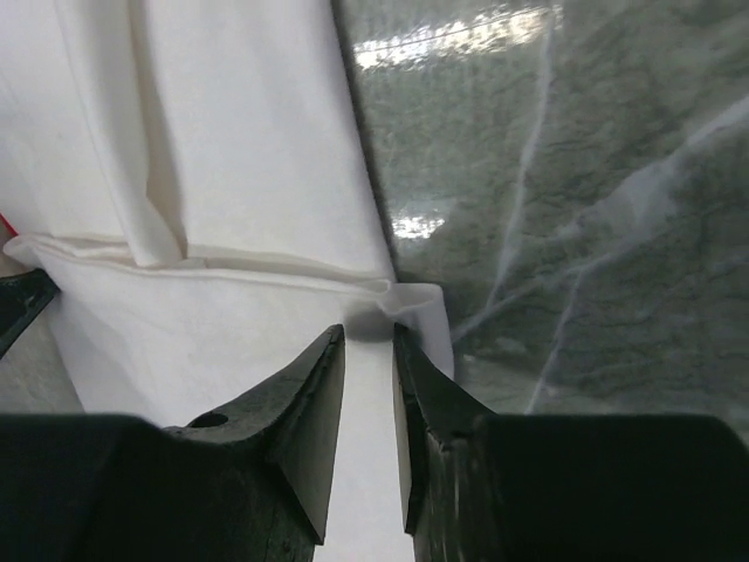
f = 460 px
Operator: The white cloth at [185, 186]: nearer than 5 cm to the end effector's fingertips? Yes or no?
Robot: no
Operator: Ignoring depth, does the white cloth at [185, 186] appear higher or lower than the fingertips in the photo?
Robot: higher
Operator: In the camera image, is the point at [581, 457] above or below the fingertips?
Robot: below
